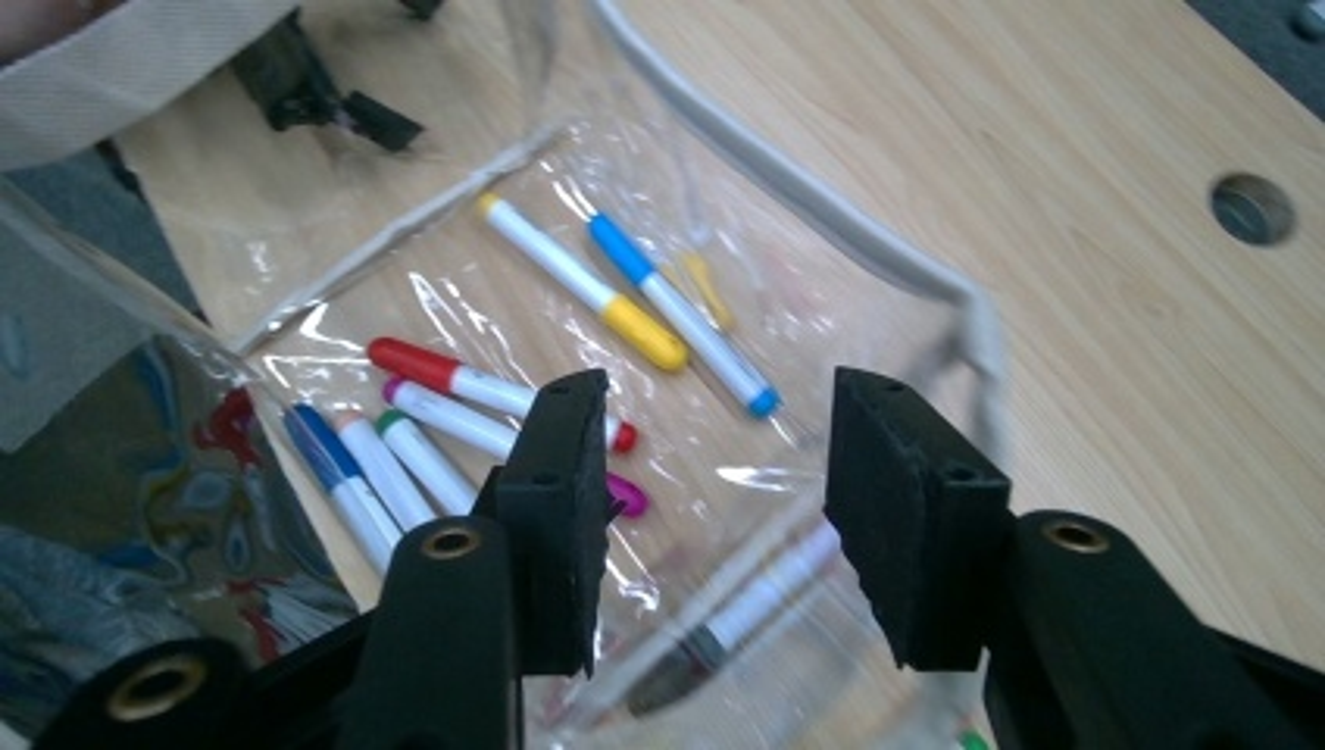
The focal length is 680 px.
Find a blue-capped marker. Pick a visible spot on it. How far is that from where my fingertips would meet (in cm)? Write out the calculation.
Where the fingertips would meet: at (715, 414), depth ≈ 11.2 cm
Blue-capped marker: at (748, 382), depth ≈ 32.1 cm
Ahead = object depth - fingertip depth = 32.1 - 11.2 = 20.9 cm
Right of the fingertips ≈ 3.2 cm
Down from the fingertips ≈ -0.3 cm
Distance = √(ahead² + right² + down²) = √(20.9² + 3.2² + (-0.3)²) = 21.1 cm
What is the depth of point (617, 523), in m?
0.31
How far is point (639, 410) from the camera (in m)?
0.33
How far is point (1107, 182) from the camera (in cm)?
38.6
